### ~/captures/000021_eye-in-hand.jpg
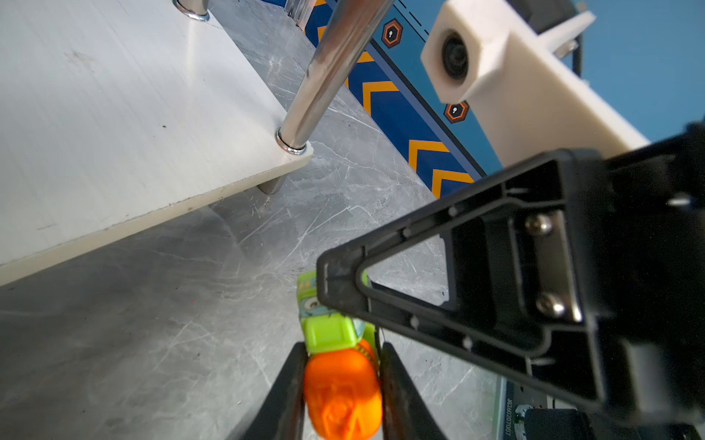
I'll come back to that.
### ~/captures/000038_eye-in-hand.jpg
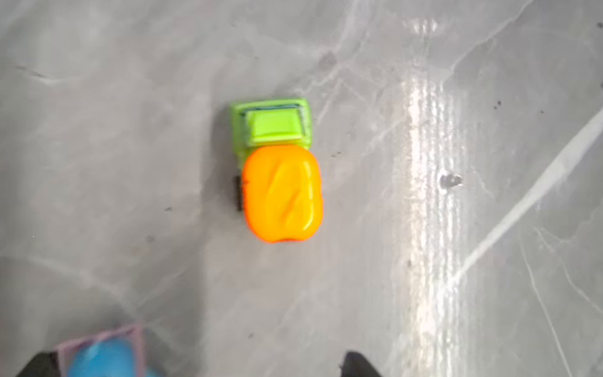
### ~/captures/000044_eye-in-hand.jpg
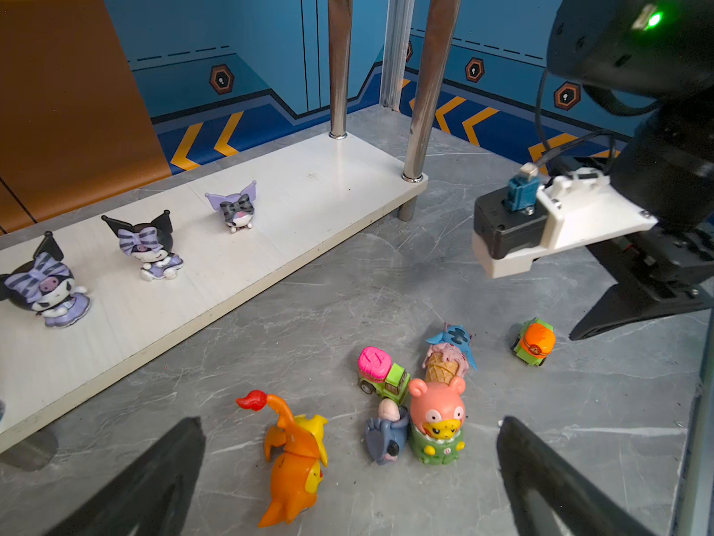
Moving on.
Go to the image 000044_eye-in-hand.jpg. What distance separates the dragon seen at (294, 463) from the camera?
21.6 cm
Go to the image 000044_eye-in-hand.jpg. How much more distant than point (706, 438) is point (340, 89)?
16.4 cm
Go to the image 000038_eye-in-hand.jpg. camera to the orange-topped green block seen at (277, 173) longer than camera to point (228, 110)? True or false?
false
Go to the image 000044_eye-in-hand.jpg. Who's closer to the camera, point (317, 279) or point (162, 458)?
point (162, 458)
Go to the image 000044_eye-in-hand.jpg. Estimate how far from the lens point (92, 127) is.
43.3 cm
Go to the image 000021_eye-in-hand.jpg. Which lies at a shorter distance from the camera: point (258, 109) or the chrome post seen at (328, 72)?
the chrome post seen at (328, 72)
